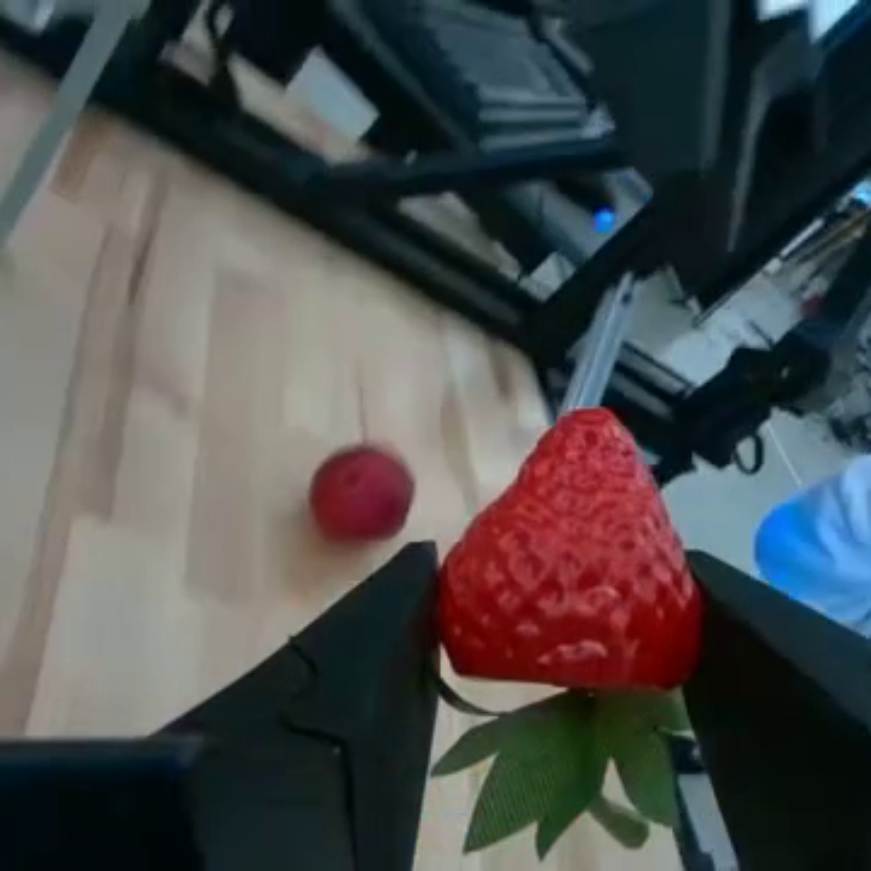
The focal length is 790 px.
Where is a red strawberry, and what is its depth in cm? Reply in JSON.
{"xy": [567, 608], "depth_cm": 8.4}
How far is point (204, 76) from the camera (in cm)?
49.5
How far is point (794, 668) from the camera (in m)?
0.07
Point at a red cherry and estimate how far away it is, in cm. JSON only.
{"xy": [364, 485], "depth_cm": 34.6}
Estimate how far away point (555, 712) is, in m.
0.10
